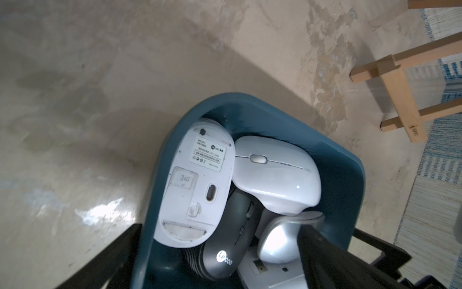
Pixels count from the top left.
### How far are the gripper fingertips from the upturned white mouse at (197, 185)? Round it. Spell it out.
Three centimetres.

